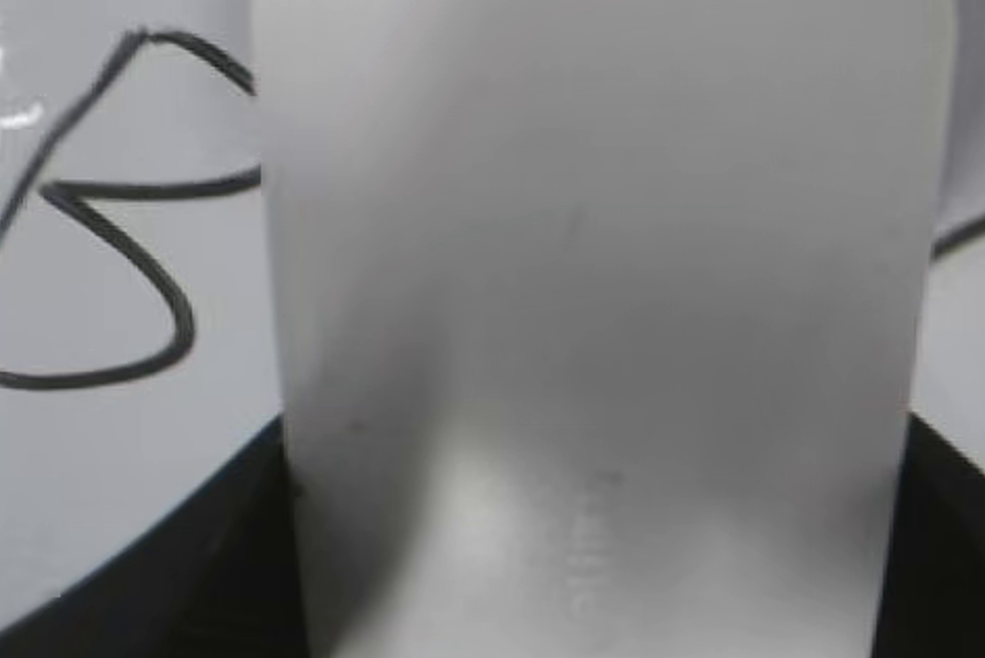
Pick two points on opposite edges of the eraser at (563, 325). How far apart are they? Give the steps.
True span ≈ 6.2 cm
Edge pixels: (276, 325), (917, 325)
Span in the image = 917 - 276 = 641 px
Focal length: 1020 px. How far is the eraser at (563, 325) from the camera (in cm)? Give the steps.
Distance from the camera = focal length × true span / span in the image = 1020 × 6.2 / 641 = 9.9 cm
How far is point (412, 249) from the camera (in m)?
0.097
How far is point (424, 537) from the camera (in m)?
0.106
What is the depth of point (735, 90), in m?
0.092
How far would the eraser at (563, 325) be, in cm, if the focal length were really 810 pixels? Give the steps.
Distance from the camera = focal length × true span / span in the image = 810 × 6.2 / 641 = 7.8 cm
